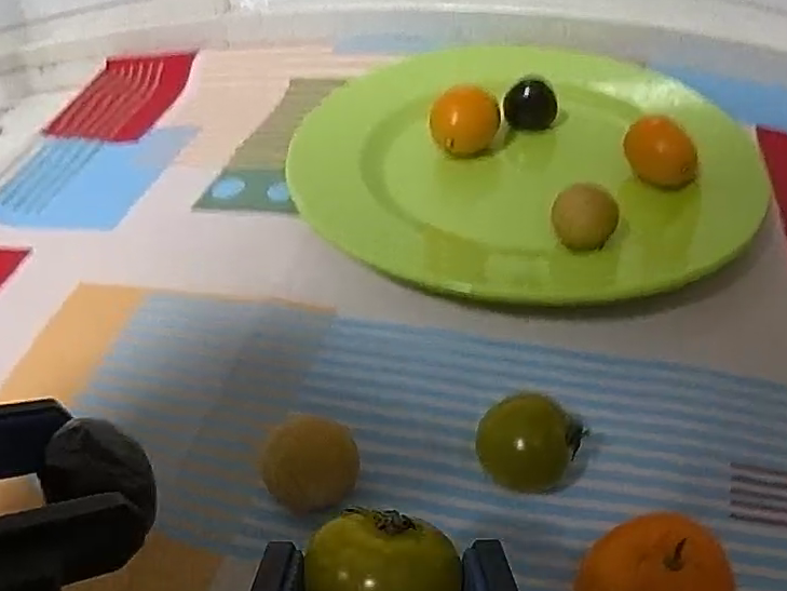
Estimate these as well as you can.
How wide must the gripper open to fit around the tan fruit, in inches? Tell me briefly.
I'd say 1.1 inches.
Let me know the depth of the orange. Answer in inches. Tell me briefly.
That's 5.2 inches.
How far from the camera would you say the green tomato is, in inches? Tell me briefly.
Maybe 4.3 inches.
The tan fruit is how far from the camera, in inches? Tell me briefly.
7.1 inches from the camera.
